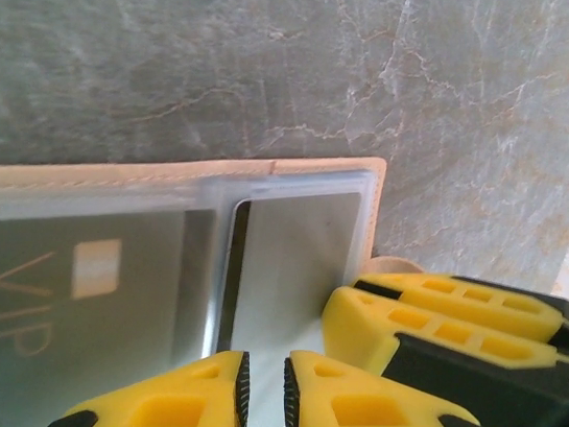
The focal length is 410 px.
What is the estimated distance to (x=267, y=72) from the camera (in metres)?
0.10

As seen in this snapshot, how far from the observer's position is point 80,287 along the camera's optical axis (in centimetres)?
7.7

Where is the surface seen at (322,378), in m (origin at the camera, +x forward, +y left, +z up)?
(0.075, -0.007, -0.030)

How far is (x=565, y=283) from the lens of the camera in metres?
0.57

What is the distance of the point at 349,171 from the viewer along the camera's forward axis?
138 mm

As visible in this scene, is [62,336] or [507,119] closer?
[62,336]

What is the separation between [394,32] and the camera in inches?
5.33

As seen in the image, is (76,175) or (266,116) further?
(266,116)

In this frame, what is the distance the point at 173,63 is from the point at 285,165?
43 mm

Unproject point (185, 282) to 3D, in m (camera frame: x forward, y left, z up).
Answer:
(0.095, 0.023, -0.016)

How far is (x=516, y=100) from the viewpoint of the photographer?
0.767ft

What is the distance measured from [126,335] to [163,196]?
0.03 meters

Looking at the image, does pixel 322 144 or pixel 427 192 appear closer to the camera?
pixel 322 144

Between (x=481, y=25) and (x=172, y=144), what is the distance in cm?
15.3

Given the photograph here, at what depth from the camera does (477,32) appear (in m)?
0.18

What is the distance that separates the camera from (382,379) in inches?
2.96

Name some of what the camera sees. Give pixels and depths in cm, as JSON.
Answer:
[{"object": "VIP card", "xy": [57, 300], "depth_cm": 7.4}]

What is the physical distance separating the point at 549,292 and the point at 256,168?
550 mm
